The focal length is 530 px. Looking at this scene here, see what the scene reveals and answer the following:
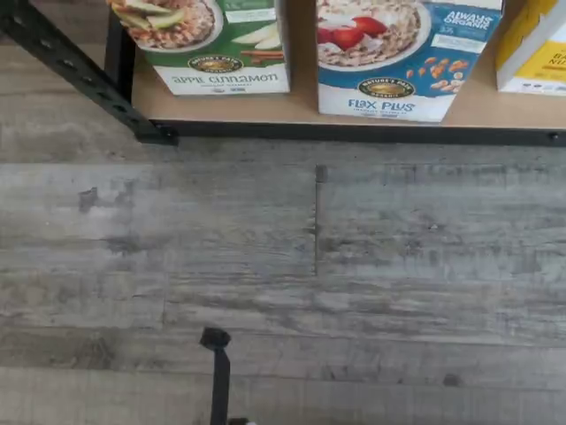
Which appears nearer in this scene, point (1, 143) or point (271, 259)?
point (271, 259)

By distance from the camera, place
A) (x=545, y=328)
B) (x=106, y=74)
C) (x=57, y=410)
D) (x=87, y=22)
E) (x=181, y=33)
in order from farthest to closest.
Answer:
(x=87, y=22) → (x=57, y=410) → (x=545, y=328) → (x=106, y=74) → (x=181, y=33)

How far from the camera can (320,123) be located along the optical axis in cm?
56.4

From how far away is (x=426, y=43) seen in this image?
40.2 cm

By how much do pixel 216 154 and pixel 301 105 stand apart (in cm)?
13.8

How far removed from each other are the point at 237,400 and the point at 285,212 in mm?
225

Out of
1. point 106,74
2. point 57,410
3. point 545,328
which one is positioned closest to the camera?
point 106,74

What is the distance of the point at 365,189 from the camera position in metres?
0.63

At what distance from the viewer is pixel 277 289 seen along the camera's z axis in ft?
2.05

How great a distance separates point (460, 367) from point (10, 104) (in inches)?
24.81

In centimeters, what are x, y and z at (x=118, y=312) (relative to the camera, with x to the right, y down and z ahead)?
(-20.5, 10.8, 63.9)

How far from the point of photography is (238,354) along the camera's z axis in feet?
2.04

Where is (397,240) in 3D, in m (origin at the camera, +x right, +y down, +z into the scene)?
(0.124, 0.021, 0.618)

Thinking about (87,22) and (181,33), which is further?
(87,22)

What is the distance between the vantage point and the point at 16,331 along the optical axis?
64.8 cm

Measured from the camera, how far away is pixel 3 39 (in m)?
0.69

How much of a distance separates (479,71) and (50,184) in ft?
1.69

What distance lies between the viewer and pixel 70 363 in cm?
63.8

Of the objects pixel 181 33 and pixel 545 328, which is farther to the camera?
pixel 545 328

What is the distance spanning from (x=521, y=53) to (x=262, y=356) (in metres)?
0.41

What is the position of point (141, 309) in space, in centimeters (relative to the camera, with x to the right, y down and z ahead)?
(-17.8, 10.4, 63.7)

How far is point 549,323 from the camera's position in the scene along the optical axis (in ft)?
1.95

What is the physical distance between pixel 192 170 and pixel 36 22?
0.945 ft
